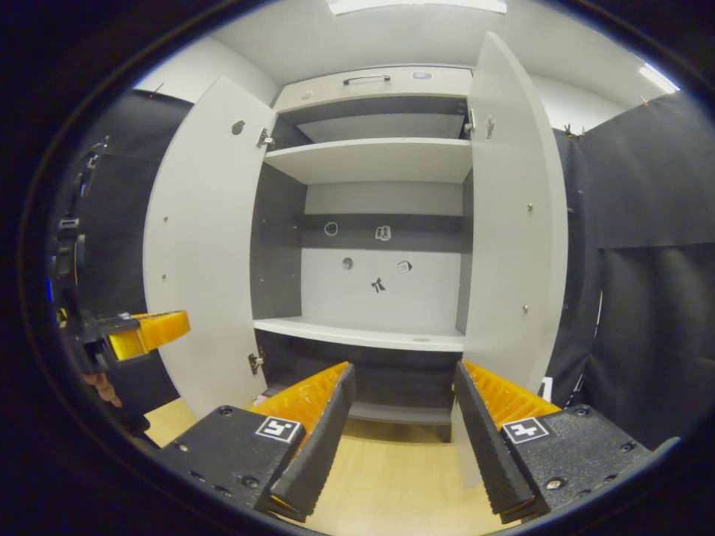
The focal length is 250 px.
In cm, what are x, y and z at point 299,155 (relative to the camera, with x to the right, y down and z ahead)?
(-13.8, -27.8, 46.4)

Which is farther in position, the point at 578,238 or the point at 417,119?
the point at 578,238

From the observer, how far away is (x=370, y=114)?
0.491 metres

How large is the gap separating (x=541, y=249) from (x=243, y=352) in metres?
0.579

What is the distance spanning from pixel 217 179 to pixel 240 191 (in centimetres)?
7.3

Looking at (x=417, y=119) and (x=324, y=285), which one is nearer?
(x=417, y=119)

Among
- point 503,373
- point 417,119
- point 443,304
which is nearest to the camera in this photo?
point 503,373

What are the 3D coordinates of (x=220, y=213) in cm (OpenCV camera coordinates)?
(-28.0, -12.2, 41.1)

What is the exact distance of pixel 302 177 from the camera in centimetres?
63.1

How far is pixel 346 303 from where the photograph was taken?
0.731 m

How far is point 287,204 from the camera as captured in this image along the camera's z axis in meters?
0.636

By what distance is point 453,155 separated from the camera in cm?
41.2

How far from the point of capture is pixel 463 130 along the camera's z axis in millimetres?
495

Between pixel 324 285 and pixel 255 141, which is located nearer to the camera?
pixel 255 141

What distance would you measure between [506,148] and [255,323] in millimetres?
592

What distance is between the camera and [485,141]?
27.3cm

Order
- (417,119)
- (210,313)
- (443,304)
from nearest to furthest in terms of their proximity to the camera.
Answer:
1. (210,313)
2. (417,119)
3. (443,304)

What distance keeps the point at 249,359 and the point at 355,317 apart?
35.4 cm

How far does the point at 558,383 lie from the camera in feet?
2.442

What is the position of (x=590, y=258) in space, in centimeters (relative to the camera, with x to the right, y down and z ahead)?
(101.7, -5.8, 68.4)

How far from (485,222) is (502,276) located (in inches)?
4.63

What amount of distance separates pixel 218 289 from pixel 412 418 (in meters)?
0.565

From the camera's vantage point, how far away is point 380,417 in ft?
1.653
